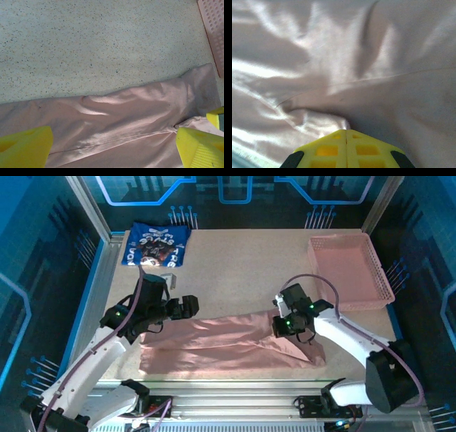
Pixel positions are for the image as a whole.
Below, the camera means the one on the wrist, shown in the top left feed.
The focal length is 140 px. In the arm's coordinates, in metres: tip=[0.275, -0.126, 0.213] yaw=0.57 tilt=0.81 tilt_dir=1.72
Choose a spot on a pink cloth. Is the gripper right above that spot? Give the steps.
Pink cloth: at (122, 115)
Going straight down, the gripper lands at: (75, 123)
Gap right in the image ≈ 0.105 m
Gap up in the image ≈ 0.017 m
Image right, in the arm's axes = (cos(yaw), sin(yaw)) = (cos(0.57), sin(0.57)) = (0.842, 0.540)
Image up, in the arm's axes = (-sin(yaw), cos(yaw)) = (-0.540, 0.842)
Move = gap right × image right + gap up × image up = 0.105 × (0.842, 0.540) + 0.017 × (-0.540, 0.842) = (0.079, 0.071) m
Goal = tip + move = (0.275, -0.126) + (0.079, 0.071) = (0.354, -0.055) m
Length of the move = √(0.079² + 0.071²) = 0.106 m
Lined up (within 0.02 m)? 0.106 ≥ 0.02, so no
